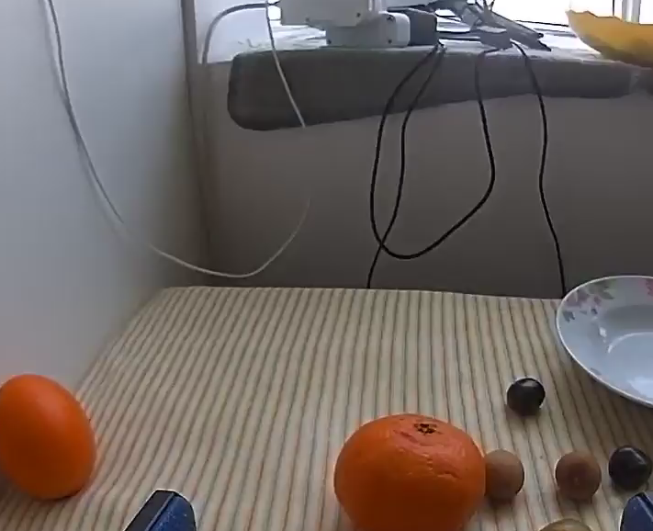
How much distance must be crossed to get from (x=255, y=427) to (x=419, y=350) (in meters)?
0.134

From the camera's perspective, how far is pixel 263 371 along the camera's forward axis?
0.397m

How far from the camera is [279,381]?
0.384m

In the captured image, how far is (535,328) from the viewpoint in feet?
1.377

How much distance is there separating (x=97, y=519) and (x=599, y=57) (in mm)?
627

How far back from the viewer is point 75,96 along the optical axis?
392 mm

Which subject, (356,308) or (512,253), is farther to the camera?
(512,253)

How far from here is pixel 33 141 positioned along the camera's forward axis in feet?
1.139

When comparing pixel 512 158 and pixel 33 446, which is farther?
pixel 512 158

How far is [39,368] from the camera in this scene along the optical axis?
355 mm

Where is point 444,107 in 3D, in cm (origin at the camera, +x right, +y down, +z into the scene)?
(11.5, -16.1, 54.6)

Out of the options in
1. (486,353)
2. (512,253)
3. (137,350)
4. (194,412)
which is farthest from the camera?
(512,253)

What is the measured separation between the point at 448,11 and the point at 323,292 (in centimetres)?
55.7

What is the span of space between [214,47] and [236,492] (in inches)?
19.02

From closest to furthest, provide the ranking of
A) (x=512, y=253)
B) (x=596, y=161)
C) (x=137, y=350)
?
(x=137, y=350) < (x=596, y=161) < (x=512, y=253)

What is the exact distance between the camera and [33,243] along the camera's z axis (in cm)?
35.4

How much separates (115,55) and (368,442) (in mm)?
382

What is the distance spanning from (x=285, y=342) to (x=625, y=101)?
16.42 inches

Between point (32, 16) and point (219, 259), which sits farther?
point (219, 259)

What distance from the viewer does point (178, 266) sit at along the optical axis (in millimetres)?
578

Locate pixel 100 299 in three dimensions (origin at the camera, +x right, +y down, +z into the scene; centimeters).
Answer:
(-18.6, 2.4, 43.8)

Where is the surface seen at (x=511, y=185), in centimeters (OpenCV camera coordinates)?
(19.1, -8.7, 56.7)

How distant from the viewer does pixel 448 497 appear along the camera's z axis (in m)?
0.232
